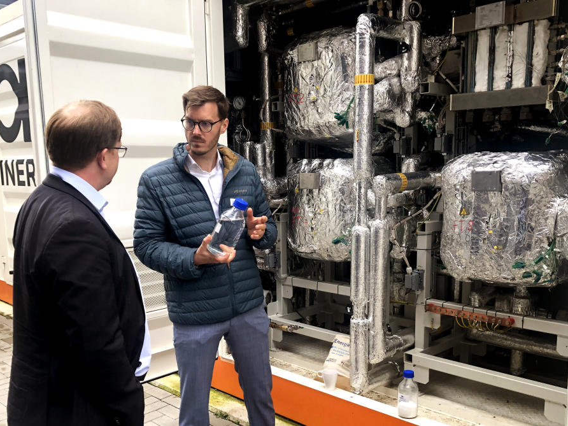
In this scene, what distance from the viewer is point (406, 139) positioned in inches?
122

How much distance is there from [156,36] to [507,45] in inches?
71.5

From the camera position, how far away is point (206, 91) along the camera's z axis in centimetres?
191

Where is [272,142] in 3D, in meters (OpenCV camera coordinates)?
(-0.08, -0.48, 3.37)

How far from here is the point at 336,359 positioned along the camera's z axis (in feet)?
8.77

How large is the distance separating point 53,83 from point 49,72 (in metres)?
0.05

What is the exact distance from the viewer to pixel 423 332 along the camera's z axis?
2.65m

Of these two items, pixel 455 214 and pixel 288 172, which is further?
pixel 288 172

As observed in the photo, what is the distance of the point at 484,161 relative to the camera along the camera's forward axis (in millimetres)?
2314

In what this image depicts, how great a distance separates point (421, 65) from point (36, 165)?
78.3 inches

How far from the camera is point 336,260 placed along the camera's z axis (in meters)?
3.00

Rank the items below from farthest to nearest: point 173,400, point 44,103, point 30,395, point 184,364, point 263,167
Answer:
1. point 263,167
2. point 173,400
3. point 44,103
4. point 184,364
5. point 30,395

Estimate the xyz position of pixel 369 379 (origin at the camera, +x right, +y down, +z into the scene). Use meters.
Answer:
(0.45, 0.89, 2.62)

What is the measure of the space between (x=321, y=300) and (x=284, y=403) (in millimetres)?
1249

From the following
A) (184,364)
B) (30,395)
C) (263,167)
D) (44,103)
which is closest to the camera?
(30,395)

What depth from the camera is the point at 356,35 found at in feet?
7.91

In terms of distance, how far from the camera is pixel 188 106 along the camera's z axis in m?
1.91

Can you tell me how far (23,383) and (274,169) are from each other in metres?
2.39

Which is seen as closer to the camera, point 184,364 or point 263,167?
point 184,364

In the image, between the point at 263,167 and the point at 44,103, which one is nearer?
the point at 44,103

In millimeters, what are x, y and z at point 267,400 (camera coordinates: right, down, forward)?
(-67, 770, 2019)

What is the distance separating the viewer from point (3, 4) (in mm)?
5640

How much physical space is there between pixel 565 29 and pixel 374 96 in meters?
0.91
